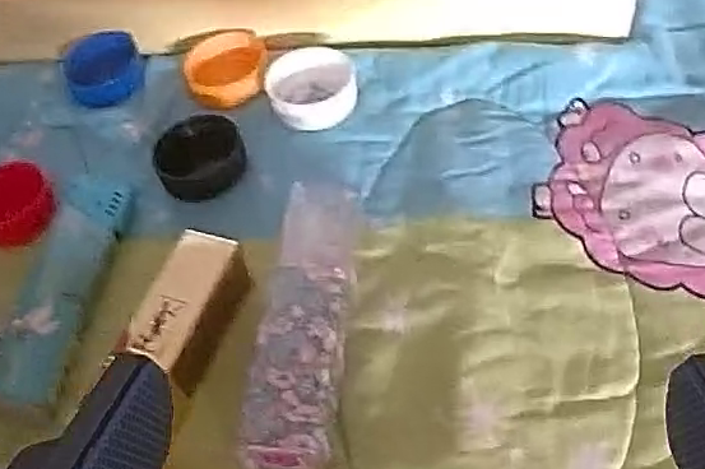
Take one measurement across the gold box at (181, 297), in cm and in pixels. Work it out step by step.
Actual span: about 2.3 cm
Endpoints: (151, 281), (228, 324)
Apparent span = sqrt((228 - 151)^2 + (324 - 281)^2) = 88 px
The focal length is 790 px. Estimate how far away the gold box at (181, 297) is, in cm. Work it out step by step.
Distance = focal length * actual span / apparent span = 790 * 2.3 / 88 = 20.6 cm
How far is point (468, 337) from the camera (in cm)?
20.0
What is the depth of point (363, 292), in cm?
21.3
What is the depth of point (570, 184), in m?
0.24
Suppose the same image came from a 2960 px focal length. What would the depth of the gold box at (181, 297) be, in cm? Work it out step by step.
Distance = focal length * actual span / apparent span = 2960 * 2.3 / 88 = 77.4 cm
